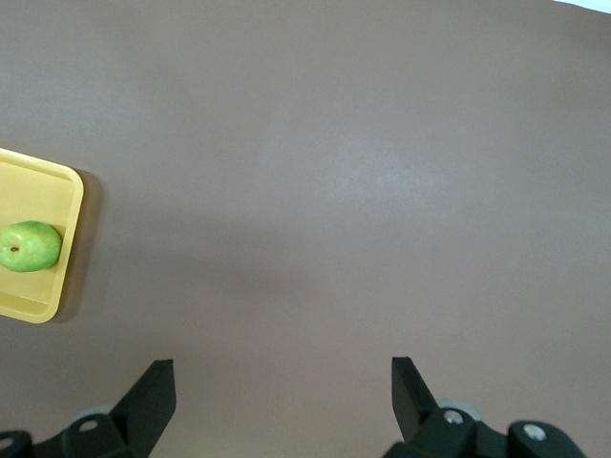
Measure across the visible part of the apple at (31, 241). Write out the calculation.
Actual size: about 7.8 cm
Opposite edges: (31, 220), (31, 271)
Size in the image = 271 - 220 = 51 px
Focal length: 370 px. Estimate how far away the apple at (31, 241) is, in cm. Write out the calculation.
Depth = focal length * actual size / size in the image = 370 * 7.8 / 51 = 56.6 cm
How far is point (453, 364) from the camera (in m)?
0.62
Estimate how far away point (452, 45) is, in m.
0.58
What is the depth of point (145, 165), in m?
0.60
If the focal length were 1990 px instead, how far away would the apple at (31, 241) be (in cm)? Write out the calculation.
Depth = focal length * actual size / size in the image = 1990 * 7.8 / 51 = 304.4 cm
